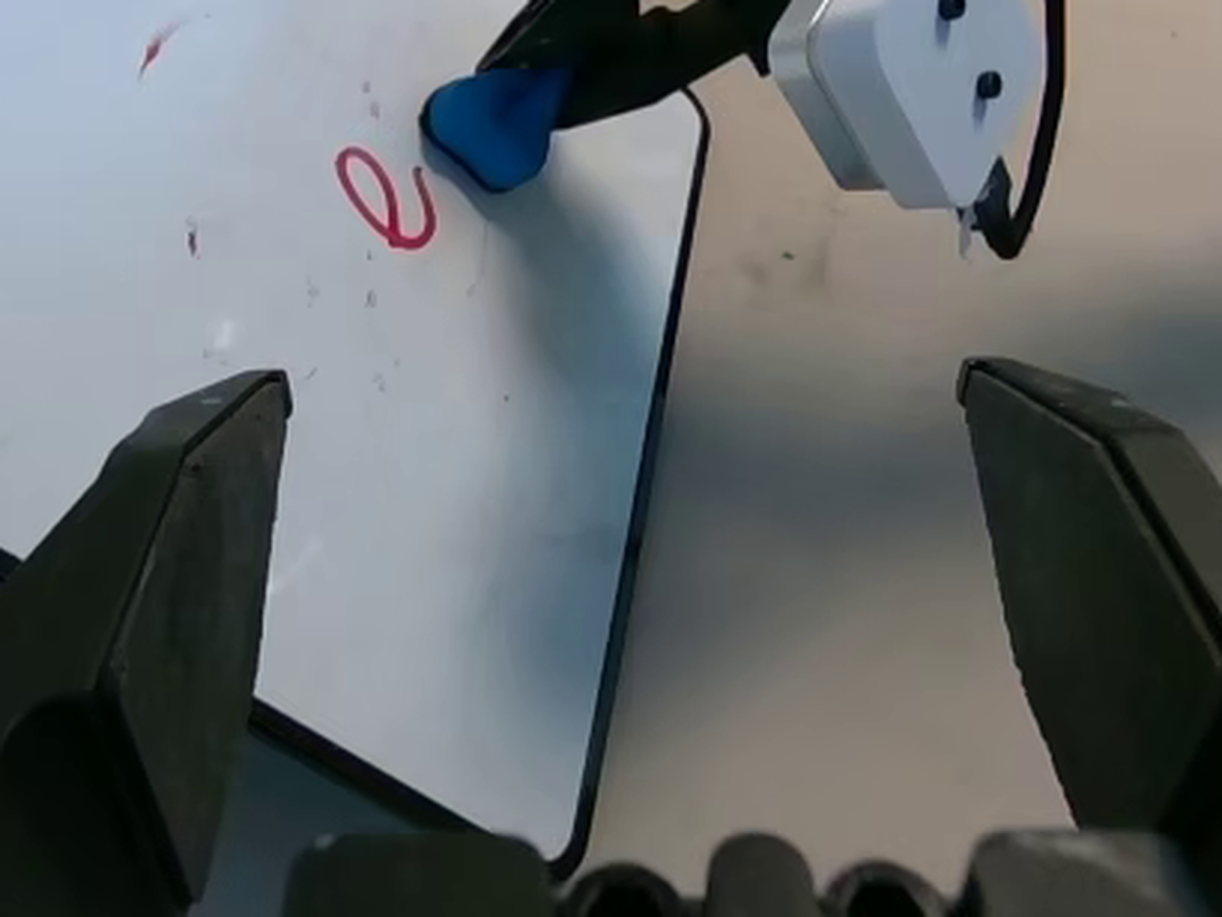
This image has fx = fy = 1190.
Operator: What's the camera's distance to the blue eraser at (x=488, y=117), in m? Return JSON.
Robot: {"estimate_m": 0.330}
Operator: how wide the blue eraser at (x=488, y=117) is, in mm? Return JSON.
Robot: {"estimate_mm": 37}
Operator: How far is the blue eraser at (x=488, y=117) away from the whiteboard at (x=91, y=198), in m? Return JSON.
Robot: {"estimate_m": 0.122}
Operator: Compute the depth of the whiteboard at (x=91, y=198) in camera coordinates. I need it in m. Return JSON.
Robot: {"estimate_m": 0.243}
